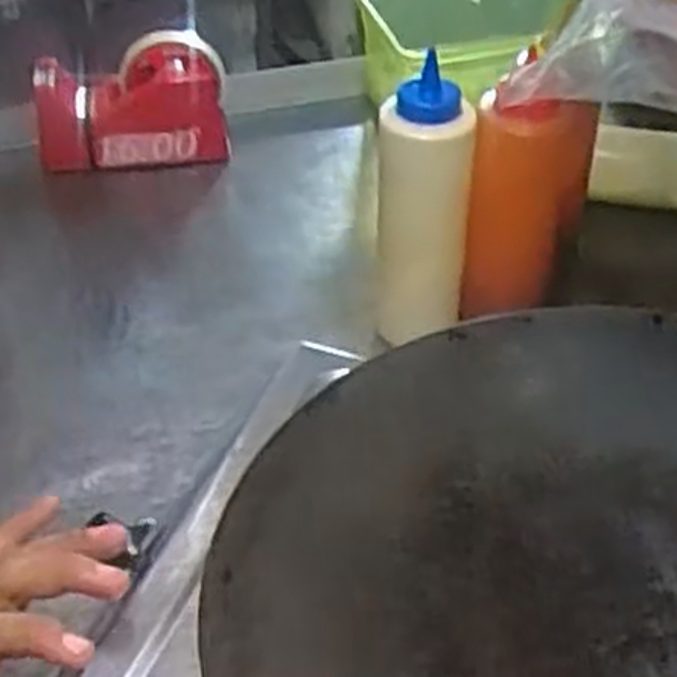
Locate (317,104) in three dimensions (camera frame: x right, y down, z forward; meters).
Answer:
(-0.020, -0.221, 1.079)

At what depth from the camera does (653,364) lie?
54.4 centimetres

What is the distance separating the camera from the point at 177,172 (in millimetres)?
985

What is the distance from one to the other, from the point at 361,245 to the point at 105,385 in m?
0.229

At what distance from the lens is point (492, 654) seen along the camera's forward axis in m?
0.434

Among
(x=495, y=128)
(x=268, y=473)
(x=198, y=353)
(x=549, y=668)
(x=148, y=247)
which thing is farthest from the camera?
(x=148, y=247)

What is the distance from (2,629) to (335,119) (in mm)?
710

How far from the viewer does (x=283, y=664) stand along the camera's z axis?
42.3 cm

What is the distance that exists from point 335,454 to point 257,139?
590 millimetres

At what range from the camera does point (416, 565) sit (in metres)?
0.463

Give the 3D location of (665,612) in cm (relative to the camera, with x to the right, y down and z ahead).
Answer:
(13.1, 10.9, 44.7)

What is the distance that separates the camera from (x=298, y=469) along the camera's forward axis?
492 mm

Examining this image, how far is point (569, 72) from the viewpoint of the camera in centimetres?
53.6

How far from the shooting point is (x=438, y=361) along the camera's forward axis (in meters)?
0.546

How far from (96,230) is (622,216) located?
438mm

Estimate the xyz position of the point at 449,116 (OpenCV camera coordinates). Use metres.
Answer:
(0.068, -0.135, 0.694)

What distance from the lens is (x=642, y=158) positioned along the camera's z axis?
91.2 cm

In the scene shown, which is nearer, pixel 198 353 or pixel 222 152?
pixel 198 353

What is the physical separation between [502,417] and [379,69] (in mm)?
619

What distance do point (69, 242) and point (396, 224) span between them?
30.5 cm

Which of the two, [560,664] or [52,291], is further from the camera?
[52,291]

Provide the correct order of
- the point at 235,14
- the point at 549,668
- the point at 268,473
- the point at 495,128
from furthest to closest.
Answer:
1. the point at 235,14
2. the point at 495,128
3. the point at 268,473
4. the point at 549,668

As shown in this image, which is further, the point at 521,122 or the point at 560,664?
the point at 521,122
